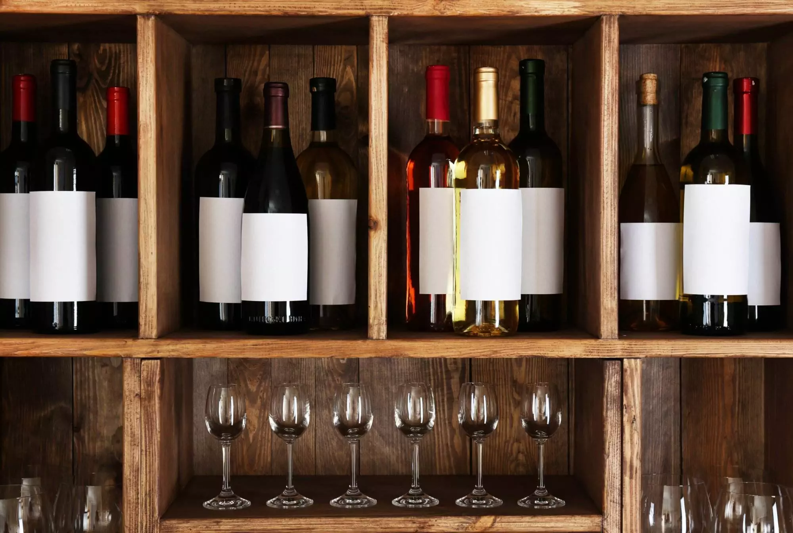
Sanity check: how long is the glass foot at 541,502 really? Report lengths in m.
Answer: My estimate is 0.054 meters.
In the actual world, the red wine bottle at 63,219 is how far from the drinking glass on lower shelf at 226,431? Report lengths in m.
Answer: 0.304 meters
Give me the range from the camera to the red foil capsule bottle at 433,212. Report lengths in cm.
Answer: Roughly 135.7 centimeters from the viewpoint.
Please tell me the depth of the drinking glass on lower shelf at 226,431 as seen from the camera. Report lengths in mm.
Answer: About 1350 millimeters.
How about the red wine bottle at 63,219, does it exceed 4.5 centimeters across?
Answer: Yes.
